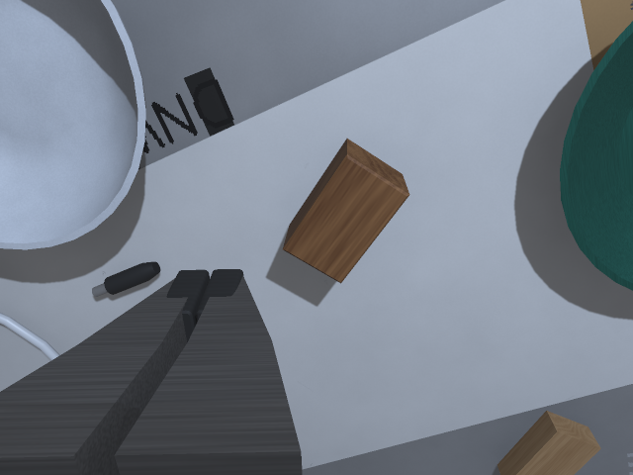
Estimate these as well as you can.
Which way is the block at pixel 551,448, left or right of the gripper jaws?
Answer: right
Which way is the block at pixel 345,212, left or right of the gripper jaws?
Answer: right
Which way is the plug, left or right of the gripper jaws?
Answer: left
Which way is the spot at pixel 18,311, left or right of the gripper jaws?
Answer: left
